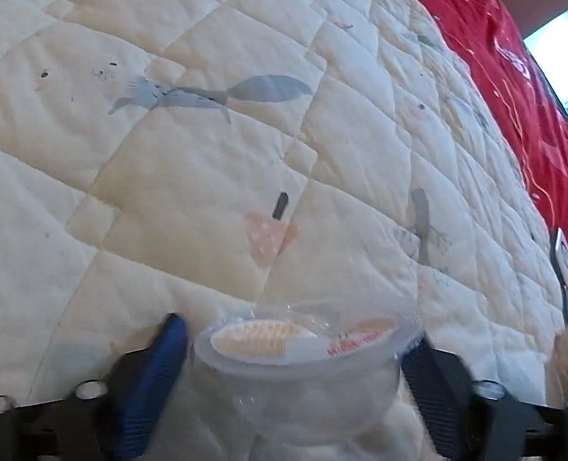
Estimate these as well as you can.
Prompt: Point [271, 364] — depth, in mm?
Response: about 80 mm

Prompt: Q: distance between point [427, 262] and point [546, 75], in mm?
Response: about 2299 mm

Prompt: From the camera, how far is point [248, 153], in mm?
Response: about 151 mm

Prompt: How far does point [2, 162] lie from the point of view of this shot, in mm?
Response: about 95 mm

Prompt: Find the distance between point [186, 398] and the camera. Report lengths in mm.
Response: about 106 mm

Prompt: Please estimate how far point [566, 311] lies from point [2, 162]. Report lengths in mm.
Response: about 506 mm

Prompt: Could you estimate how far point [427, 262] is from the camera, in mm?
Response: about 188 mm

